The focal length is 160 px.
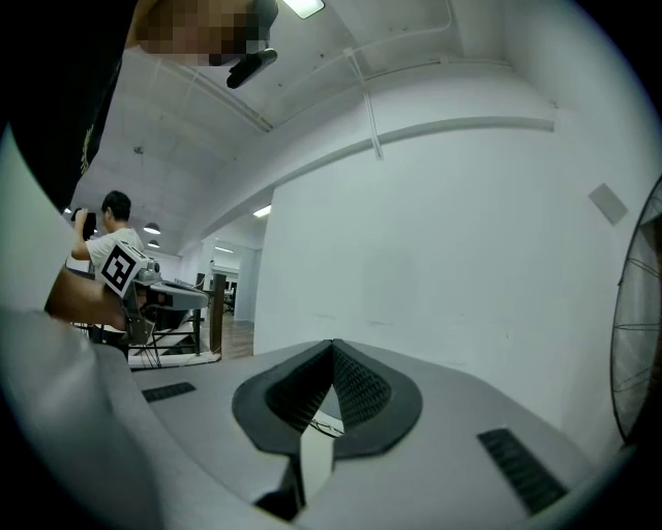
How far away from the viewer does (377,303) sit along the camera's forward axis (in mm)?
712

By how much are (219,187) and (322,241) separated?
3362 millimetres

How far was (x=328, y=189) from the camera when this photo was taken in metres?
1.032

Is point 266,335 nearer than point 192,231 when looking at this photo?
Yes

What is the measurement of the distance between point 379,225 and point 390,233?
79 mm

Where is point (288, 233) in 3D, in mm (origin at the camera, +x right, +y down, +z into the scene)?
(-354, -226, 1171)

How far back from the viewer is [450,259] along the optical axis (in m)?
0.574

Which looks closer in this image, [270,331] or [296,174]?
[270,331]

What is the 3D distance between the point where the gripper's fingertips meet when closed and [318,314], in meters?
0.817

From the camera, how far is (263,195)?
159.4 cm

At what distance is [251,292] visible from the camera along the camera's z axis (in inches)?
192.67

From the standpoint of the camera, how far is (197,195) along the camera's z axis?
3.551 metres

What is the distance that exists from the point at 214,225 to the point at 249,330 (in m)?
2.857

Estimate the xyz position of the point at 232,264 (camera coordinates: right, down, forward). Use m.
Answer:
(-3.400, 0.068, 4.678)

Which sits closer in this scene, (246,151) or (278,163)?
(278,163)

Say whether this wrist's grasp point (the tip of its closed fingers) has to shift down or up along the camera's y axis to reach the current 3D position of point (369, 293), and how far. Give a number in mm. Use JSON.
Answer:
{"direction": "down", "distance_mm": 99}

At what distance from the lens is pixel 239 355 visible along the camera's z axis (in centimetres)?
217.9

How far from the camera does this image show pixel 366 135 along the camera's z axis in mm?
879

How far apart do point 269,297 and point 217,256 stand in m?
4.628

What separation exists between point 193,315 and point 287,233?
6.460 ft

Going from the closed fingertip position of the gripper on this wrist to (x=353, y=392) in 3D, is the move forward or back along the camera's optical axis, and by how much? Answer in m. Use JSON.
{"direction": "back", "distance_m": 0.029}

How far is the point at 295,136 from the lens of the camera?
145.5 centimetres

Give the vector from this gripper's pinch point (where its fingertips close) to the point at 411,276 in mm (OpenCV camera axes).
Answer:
(355, 12, 546)

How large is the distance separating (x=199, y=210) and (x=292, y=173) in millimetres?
4412

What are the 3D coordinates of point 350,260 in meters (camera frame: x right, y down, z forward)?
(0.090, -0.012, 0.836)

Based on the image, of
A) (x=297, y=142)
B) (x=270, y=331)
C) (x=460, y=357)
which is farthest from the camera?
(x=297, y=142)

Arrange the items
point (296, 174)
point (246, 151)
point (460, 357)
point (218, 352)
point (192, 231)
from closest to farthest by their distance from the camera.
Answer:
point (460, 357) → point (296, 174) → point (218, 352) → point (246, 151) → point (192, 231)
